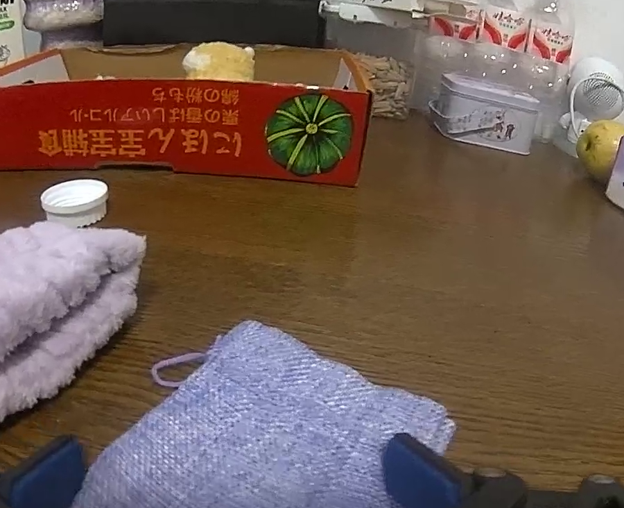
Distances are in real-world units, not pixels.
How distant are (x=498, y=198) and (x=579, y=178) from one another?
0.557 feet

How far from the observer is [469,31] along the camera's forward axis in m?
0.550

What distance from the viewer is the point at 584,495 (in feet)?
0.256

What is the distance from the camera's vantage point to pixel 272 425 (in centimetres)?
15.6

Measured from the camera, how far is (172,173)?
35.8 centimetres

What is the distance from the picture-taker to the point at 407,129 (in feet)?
1.761

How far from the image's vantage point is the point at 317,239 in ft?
0.960

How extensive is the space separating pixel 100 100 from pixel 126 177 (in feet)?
0.193

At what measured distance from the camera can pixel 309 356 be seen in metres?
0.186

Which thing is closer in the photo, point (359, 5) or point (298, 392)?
point (298, 392)

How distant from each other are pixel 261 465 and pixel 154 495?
3.3cm

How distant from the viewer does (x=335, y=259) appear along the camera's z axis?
0.274m

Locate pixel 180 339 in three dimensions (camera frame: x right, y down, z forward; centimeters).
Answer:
(-5.4, 3.4, 20.4)

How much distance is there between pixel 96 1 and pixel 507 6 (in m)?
0.492

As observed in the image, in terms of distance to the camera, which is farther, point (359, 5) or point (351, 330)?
point (359, 5)

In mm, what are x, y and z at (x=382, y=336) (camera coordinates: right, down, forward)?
(31, 35, 221)

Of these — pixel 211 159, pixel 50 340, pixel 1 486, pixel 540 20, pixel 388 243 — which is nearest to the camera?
pixel 1 486

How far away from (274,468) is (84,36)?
23.67 inches

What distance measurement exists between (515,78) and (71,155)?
498mm

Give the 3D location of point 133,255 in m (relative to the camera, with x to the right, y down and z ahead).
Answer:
(-0.069, 0.000, 0.191)

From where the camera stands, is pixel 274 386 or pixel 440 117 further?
pixel 440 117

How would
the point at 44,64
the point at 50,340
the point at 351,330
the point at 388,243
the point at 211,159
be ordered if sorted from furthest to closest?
the point at 44,64 > the point at 211,159 > the point at 388,243 > the point at 351,330 > the point at 50,340

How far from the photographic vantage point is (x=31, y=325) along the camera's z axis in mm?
150
